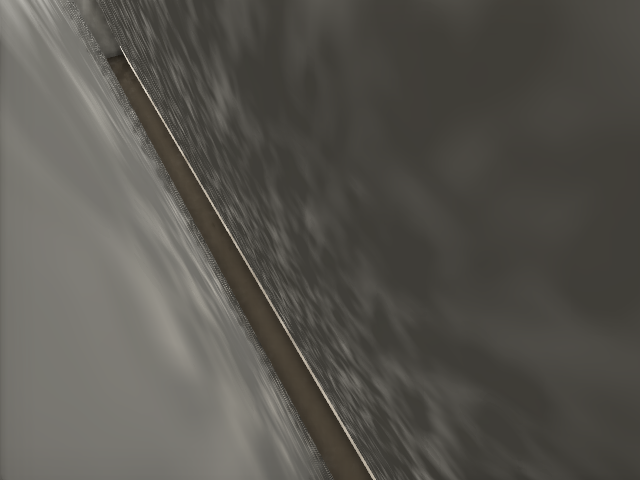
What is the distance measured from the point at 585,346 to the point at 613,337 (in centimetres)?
1.0

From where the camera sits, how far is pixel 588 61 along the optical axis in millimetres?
59

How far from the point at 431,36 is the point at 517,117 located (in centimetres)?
3.5

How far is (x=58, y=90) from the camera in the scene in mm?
85

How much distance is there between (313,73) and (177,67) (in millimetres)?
420

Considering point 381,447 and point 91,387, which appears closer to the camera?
point 91,387

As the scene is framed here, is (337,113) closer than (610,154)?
No

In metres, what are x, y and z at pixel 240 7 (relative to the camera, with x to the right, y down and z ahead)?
(-0.050, -0.146, 0.177)

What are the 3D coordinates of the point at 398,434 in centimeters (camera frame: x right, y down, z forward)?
(9.5, 23.6, 34.2)

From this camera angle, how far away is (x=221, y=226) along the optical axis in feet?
4.097

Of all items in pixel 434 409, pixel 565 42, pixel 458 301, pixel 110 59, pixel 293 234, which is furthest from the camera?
pixel 110 59

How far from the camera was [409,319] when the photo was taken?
0.590ft

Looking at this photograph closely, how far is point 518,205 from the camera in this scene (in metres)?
0.086

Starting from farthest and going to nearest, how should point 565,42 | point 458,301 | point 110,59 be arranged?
point 110,59 → point 458,301 → point 565,42

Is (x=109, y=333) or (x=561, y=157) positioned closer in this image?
(x=109, y=333)

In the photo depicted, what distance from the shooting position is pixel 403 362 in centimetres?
22.2

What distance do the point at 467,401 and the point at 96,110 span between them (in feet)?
0.839

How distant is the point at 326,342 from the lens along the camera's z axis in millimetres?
463

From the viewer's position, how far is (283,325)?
3.389 feet

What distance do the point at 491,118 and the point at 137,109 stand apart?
191.7 centimetres

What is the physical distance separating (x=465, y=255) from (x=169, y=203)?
28.7 centimetres

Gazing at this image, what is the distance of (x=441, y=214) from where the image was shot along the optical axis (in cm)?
11.4

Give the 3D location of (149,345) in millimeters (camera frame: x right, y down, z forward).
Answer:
(-30, 19, 49)
